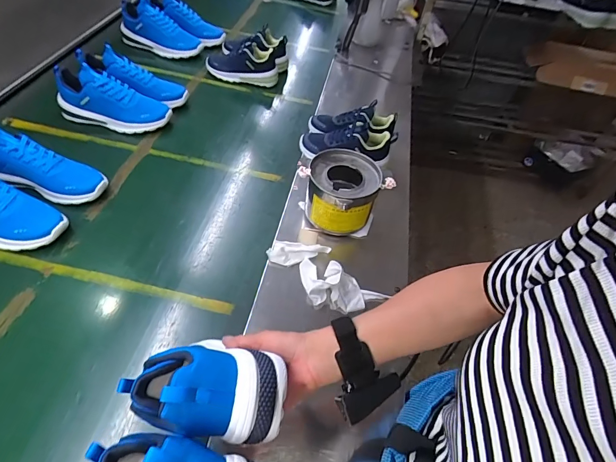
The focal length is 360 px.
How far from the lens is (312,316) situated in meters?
0.640

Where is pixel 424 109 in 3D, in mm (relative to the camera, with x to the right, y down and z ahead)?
(547, -574, 1713)

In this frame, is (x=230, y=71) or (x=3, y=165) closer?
(x=3, y=165)

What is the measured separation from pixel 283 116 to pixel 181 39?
0.414 meters

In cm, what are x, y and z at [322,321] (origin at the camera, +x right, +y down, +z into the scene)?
(2.5, 15.8, 64.0)

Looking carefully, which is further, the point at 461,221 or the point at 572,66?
the point at 461,221

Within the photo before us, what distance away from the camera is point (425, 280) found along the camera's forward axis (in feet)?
1.332

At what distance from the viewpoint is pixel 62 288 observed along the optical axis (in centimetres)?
62.7

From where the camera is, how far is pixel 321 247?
27.34 inches

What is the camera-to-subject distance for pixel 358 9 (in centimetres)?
117.4

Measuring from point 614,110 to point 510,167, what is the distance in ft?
1.727

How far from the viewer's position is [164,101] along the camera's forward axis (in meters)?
0.916

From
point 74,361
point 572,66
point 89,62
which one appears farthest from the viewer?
point 572,66

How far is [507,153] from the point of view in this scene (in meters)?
1.879

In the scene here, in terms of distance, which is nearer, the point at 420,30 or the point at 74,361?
the point at 74,361

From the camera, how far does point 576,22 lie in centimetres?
132.1

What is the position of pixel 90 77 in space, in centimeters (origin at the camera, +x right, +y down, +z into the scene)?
(-49.7, -35.0, 82.8)

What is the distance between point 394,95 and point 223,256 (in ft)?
2.751

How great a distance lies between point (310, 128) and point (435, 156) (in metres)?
1.212

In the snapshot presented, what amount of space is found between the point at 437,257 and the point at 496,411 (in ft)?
4.742

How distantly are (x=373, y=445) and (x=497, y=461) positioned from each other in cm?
35.5

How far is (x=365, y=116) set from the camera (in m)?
0.845

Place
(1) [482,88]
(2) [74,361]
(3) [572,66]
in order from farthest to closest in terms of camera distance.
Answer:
(1) [482,88] → (3) [572,66] → (2) [74,361]
